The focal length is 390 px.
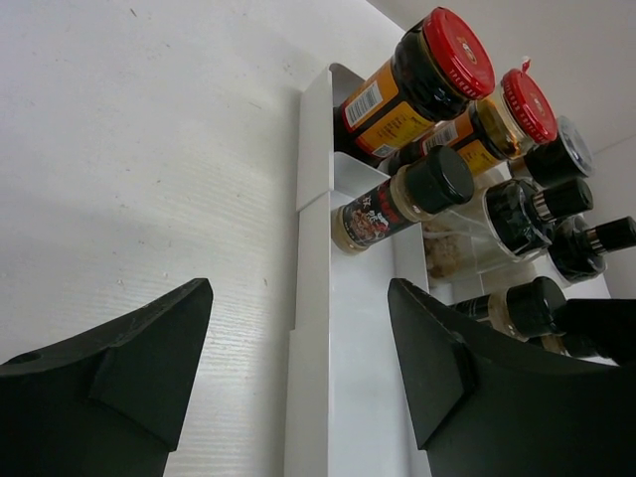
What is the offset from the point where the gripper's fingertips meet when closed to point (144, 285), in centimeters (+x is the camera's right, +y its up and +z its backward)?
(-8.7, -0.6, -6.4)

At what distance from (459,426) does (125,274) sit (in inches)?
7.32

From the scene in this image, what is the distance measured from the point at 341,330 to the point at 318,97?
18.6 cm

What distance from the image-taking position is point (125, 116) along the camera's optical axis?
24.3 cm

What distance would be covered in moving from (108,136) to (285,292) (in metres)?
0.148

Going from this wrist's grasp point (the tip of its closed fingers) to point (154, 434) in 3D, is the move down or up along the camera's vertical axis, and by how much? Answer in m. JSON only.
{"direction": "down", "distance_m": 0.032}

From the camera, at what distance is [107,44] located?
0.253 metres

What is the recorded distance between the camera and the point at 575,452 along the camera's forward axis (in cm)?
5.0

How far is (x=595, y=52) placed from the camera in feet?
1.934

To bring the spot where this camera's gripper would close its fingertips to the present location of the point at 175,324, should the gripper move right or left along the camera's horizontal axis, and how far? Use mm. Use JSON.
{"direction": "left", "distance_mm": 35}

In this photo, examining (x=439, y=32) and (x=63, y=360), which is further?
(x=439, y=32)

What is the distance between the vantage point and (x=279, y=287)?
0.266m

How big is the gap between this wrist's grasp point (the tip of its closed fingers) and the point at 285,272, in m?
0.125

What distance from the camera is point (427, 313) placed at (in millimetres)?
104

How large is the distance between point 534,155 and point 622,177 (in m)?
0.577

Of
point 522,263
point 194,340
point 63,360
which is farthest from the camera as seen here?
point 522,263

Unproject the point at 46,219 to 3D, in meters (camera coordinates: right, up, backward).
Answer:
(-0.136, 0.013, -0.196)

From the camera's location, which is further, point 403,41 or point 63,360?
point 403,41

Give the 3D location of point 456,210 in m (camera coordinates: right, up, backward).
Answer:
(0.118, 0.027, -0.312)

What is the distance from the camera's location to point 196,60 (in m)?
0.293

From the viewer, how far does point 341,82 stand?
0.340 metres

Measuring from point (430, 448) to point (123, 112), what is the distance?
0.812ft

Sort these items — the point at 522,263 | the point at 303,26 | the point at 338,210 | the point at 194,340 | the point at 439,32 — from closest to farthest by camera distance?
the point at 194,340 → the point at 439,32 → the point at 338,210 → the point at 522,263 → the point at 303,26

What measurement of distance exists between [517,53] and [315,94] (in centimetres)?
45.3

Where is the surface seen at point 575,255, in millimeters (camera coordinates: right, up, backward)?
(221, -10, -320)

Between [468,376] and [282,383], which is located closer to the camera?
[468,376]

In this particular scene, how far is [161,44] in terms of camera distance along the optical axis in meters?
0.279
